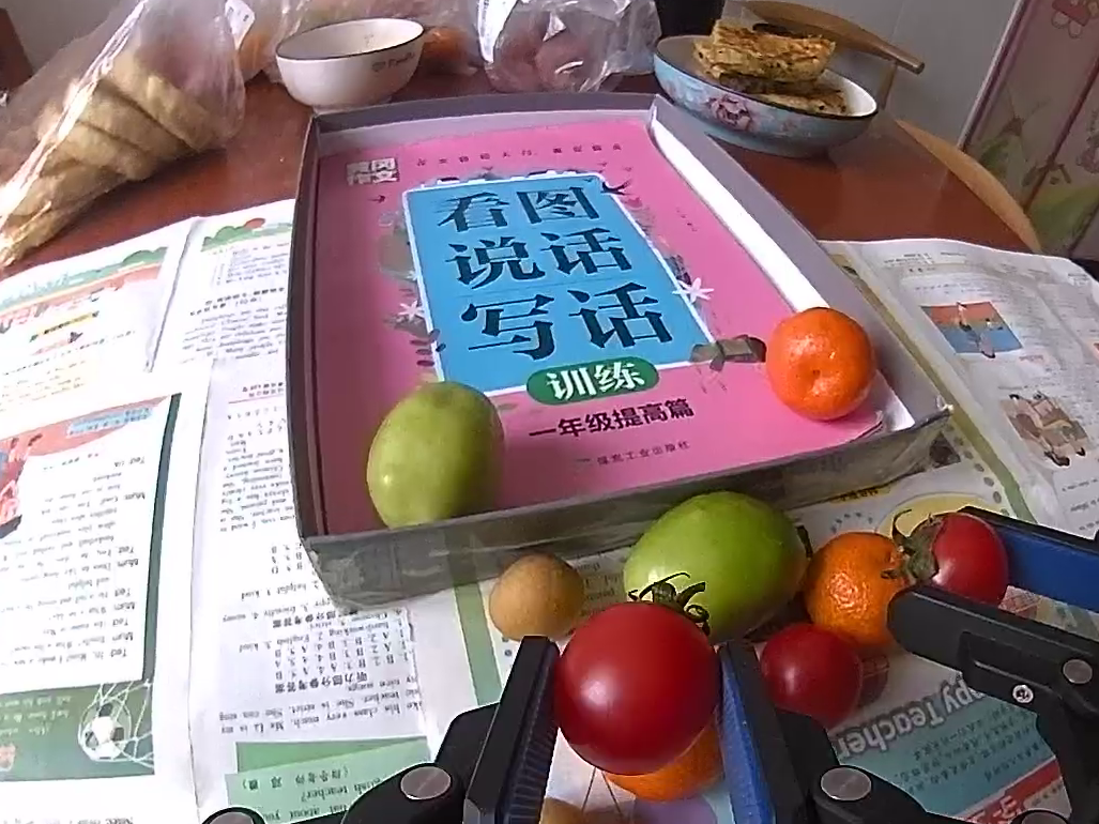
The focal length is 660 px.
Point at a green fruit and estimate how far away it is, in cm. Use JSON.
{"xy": [433, 462], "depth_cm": 16.8}
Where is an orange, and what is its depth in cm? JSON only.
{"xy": [820, 361], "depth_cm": 22.8}
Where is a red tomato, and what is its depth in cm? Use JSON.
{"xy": [636, 674], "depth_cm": 10.5}
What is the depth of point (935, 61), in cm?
124.2
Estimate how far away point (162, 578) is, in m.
0.177
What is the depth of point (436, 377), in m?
0.236
